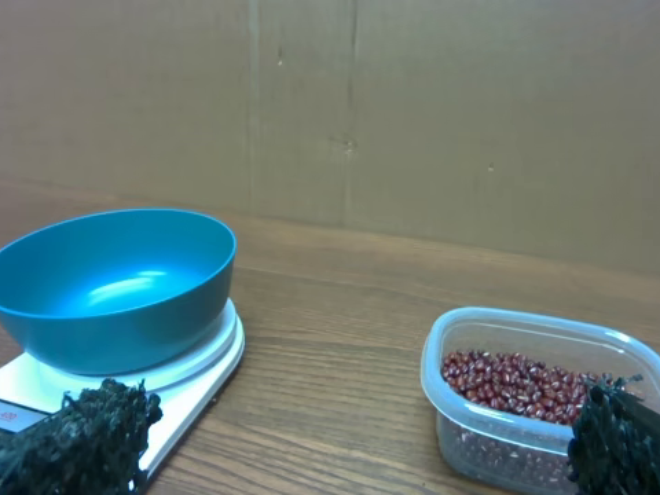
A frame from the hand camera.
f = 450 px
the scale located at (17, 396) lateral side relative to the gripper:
left
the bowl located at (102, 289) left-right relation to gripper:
left
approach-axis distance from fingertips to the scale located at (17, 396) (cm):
15.7
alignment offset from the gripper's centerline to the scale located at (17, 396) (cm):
left 23.9; down 14.8
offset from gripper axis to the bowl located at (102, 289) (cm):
left 22.9; down 12.3
